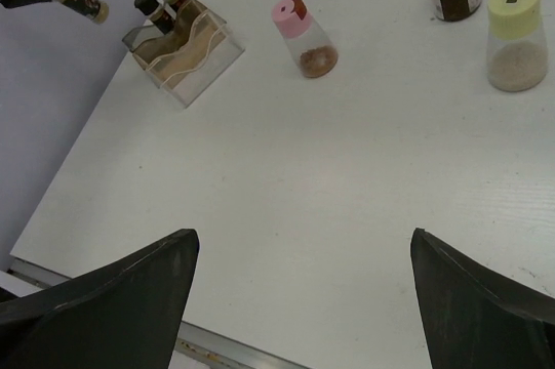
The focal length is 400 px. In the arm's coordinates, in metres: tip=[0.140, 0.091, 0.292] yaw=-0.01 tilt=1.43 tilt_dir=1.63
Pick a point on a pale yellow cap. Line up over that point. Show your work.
Pale yellow cap: at (515, 3)
Going straight down, the gripper lands at: (445, 351)
Offset right in the image ~ 0.127 m
Offset up in the image ~ 0.286 m
Image right, in the arm's axes = (cos(yaw), sin(yaw)) = (cos(-0.01), sin(-0.01)) = (1.000, -0.010)
Image up, in the arm's axes = (-sin(yaw), cos(yaw)) = (0.010, 1.000)
Move = offset right * image right + offset up * image up = 0.127 * (1.000, -0.010) + 0.286 * (0.010, 1.000) = (0.130, 0.285) m
New position = tip + move = (0.140, 0.091) + (0.130, 0.285) = (0.270, 0.376) m
Distance to move = sqrt(0.130**2 + 0.285**2) = 0.313 m
Lined up already (within 0.02 m)? 0.313 >= 0.02, so no
